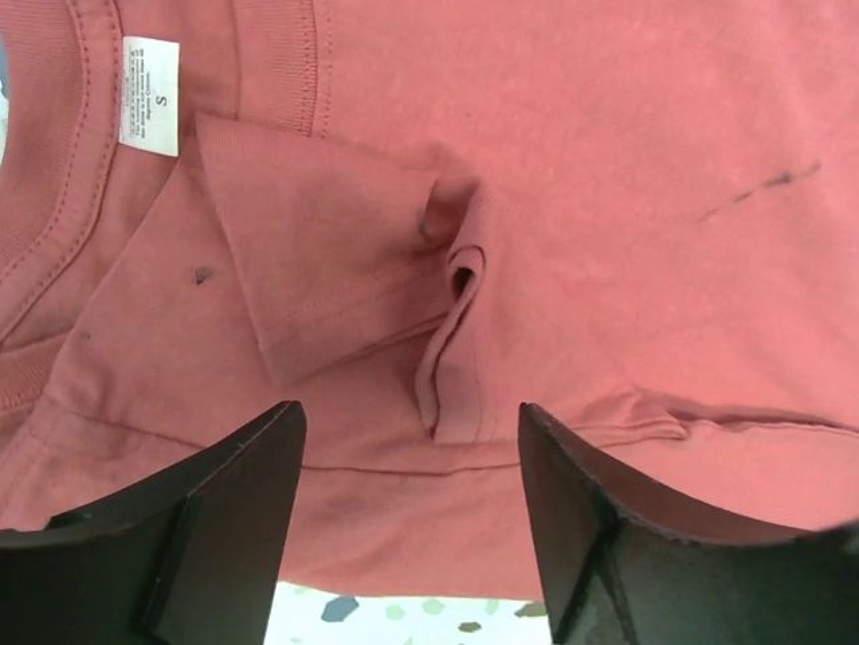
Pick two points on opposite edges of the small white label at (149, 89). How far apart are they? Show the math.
True size ≈ 2.5 cm
Opposite edges: (148, 150), (150, 39)
Size in pixels = √((150 − 148)² + (150 − 39)²) = 111 px
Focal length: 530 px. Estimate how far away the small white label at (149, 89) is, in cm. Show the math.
Depth = focal length × true size / size in pixels = 530 × 2.5 / 111 = 11.9 cm
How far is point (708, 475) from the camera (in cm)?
23.5
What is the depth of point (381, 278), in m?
0.174
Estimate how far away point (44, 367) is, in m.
0.159
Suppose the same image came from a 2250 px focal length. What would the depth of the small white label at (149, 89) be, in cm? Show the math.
Depth = focal length × true size / size in pixels = 2250 × 2.5 / 111 = 50.7 cm
